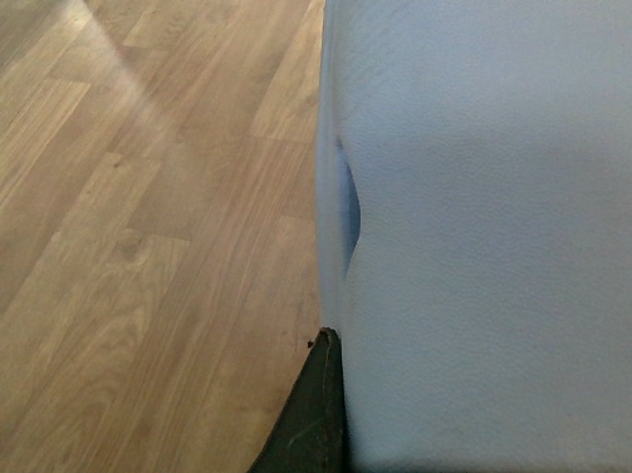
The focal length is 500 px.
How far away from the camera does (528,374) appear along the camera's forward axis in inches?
2.50

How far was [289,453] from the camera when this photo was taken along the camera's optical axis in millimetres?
64

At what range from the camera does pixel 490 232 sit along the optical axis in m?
0.069

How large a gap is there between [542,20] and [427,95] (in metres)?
0.023

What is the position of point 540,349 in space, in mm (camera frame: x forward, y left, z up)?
(64, -28, -14)

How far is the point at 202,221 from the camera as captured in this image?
68.4cm

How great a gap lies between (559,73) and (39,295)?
725 millimetres

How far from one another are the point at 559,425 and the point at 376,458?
0.91 inches

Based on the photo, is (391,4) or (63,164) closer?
(391,4)

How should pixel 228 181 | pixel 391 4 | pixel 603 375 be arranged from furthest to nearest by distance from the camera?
pixel 228 181 → pixel 391 4 → pixel 603 375

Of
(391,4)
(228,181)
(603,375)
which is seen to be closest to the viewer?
(603,375)

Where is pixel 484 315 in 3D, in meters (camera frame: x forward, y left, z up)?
(0.066, -0.022, -0.010)

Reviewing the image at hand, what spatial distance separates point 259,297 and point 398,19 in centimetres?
54.4

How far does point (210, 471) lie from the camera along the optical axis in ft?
1.688

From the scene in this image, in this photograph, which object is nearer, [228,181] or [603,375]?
[603,375]

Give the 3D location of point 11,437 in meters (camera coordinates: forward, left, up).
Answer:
(0.564, 0.352, -0.233)

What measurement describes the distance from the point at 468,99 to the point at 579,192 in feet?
0.068

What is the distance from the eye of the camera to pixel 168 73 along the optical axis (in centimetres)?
87.1

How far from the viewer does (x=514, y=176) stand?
0.071 m

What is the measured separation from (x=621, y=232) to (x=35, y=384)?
0.675 m

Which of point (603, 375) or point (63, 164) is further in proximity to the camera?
point (63, 164)

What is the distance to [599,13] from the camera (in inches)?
3.15

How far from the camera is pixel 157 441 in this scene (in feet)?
1.763
